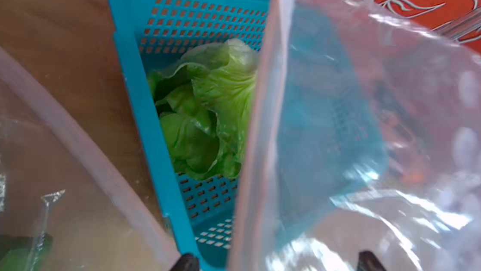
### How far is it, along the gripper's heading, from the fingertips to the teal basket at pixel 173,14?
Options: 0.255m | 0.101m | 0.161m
0.255m

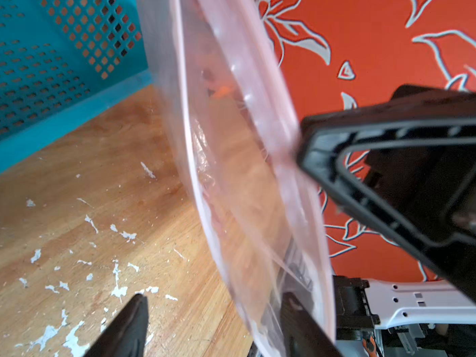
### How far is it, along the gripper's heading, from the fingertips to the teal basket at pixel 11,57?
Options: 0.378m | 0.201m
0.201m

